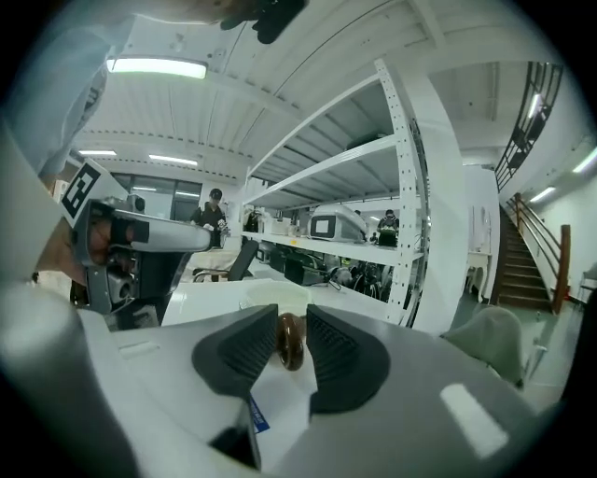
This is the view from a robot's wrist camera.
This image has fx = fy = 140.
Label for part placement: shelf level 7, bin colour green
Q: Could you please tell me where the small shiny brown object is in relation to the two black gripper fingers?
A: The small shiny brown object is between the two black gripper fingers.
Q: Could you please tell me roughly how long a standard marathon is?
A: About 42.2 kilometres
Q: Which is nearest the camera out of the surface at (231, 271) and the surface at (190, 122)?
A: surface at (231, 271)
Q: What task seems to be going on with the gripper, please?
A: Gripping a small brown object
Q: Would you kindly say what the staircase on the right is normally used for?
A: It is normally used for walking up and down between floors.
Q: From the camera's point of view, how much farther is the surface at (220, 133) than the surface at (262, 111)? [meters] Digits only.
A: 0.475
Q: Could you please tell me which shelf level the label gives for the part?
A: Shelf level 7
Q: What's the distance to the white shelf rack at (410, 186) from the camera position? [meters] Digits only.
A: 0.351
